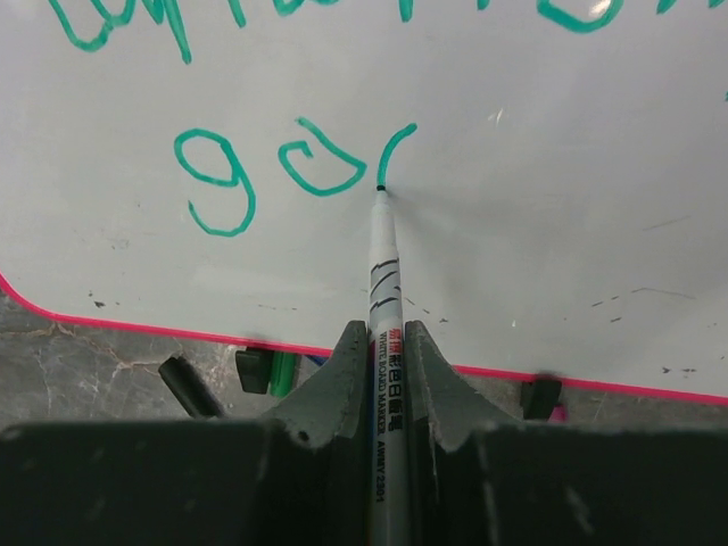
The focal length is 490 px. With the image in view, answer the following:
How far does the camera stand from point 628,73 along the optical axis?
135mm

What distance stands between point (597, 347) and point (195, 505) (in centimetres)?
22.3

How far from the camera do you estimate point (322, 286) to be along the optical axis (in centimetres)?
22.5

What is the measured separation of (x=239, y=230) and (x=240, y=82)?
6.6 cm

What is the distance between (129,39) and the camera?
6.33 inches

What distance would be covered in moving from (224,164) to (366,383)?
115mm

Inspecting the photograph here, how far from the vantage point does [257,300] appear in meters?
0.241

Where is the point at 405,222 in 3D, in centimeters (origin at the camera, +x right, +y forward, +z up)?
(1.6, 19.0, 2.0)

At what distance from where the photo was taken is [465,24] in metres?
0.135

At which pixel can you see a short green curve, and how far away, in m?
(382, 166), 0.174 m

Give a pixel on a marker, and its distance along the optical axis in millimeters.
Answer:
(383, 267), 153 millimeters

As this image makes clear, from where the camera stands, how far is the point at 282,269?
0.729 feet

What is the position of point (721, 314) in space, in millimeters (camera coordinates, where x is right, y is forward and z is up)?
(147, 191, -17)

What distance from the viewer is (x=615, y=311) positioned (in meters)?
0.201

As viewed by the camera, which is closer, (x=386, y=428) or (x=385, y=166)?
(x=386, y=428)

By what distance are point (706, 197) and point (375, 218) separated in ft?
0.366

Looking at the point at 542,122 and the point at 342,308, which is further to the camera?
the point at 342,308

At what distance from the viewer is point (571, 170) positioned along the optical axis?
160 millimetres

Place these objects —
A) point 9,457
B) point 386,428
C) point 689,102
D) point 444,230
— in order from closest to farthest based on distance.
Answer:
point 9,457, point 386,428, point 689,102, point 444,230
